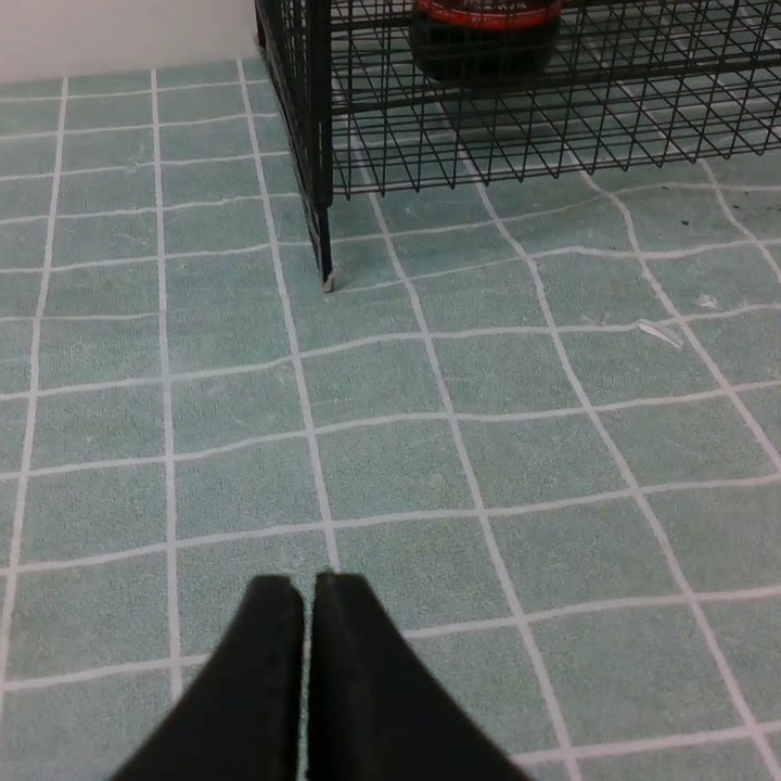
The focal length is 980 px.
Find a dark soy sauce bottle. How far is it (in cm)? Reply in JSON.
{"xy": [481, 39], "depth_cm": 39.8}
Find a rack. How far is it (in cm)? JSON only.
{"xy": [702, 101], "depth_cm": 47.5}
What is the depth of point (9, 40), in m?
0.515
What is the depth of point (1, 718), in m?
0.245
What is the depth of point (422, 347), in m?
0.349
